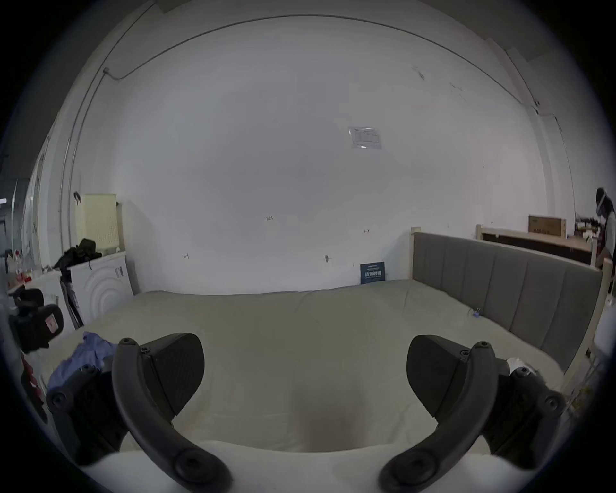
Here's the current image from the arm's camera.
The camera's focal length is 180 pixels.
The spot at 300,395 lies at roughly 361 mm from the camera.
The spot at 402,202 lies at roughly 1140 mm from the camera.
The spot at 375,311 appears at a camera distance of 761 mm.
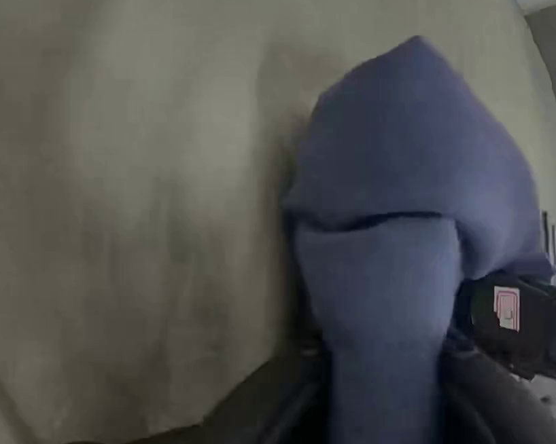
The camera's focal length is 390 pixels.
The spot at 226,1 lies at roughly 112 mm from the camera.
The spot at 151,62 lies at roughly 94 mm from the camera.
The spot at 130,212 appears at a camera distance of 91 mm.
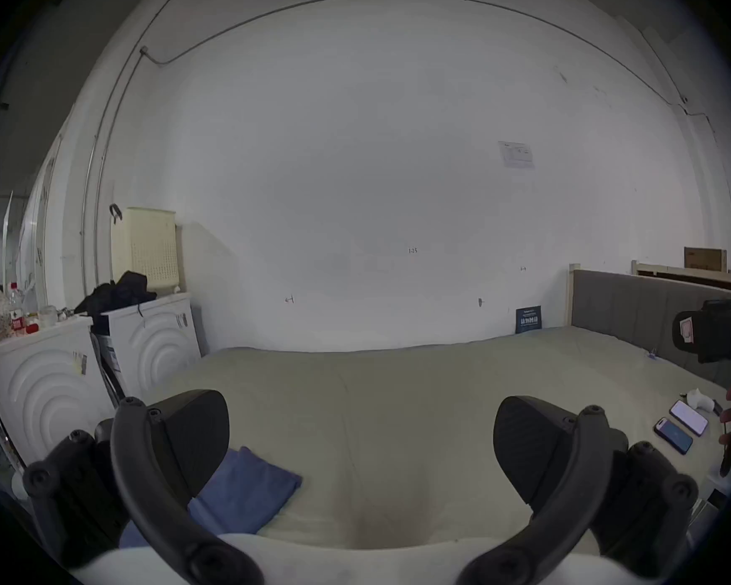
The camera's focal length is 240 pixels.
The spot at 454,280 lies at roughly 1139 mm from the camera.
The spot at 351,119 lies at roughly 1041 mm from the camera.
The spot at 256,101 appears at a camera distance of 1035 mm.
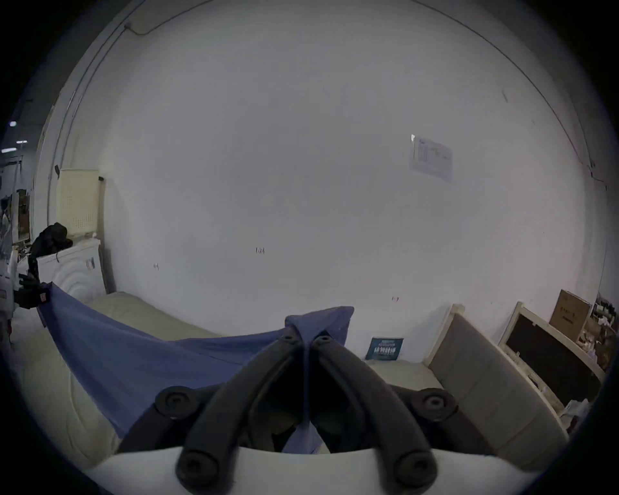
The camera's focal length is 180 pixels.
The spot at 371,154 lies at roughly 644 mm from the camera.
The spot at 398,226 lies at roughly 692 mm from the camera.
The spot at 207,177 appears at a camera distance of 688 mm.
